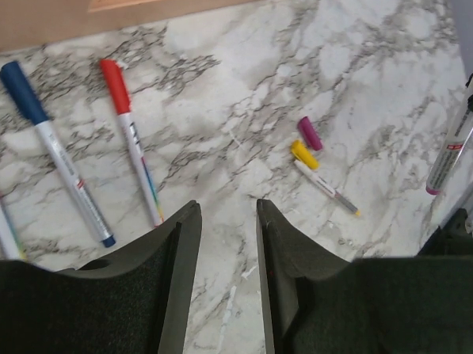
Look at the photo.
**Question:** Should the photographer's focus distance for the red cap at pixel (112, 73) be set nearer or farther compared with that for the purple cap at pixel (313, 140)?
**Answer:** nearer

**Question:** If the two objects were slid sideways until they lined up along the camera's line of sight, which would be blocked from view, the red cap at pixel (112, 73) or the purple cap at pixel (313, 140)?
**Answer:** the purple cap

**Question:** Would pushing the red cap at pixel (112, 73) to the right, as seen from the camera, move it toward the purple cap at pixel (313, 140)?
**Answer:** yes

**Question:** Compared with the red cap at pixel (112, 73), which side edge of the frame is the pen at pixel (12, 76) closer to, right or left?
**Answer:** left

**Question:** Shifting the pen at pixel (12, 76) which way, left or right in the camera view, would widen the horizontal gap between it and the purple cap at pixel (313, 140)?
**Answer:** left

